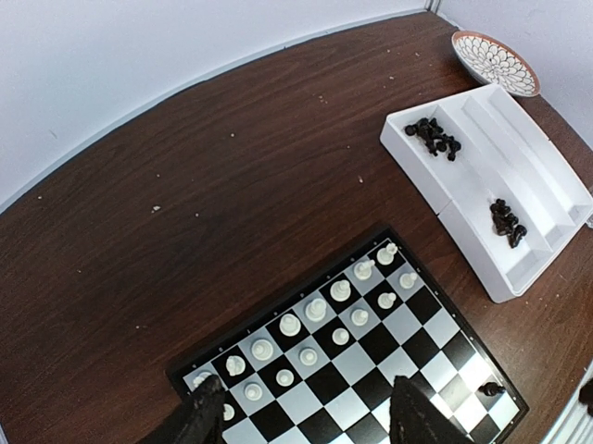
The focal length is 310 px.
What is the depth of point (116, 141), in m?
0.387
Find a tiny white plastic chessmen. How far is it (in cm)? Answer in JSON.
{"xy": [317, 310], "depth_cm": 28.9}
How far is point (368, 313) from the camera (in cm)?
29.5
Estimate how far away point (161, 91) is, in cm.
43.4
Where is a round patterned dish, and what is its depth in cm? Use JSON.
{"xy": [495, 63], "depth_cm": 51.0}
